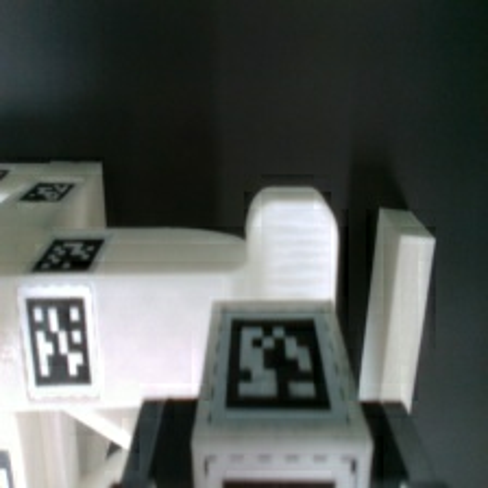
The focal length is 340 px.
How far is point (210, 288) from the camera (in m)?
0.129
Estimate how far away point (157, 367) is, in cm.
13.2
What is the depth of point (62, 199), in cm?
17.3
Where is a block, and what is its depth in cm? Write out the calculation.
Pixel: (404, 249)
Edge pixels: (368, 305), (424, 312)
Size in the image = sqrt((424 - 368)^2 + (312 - 305)^2) = 56 px
Real size: about 3.6 cm
Depth = focal length * real size / size in the image = 340 * 3.6 / 56 = 21.9 cm
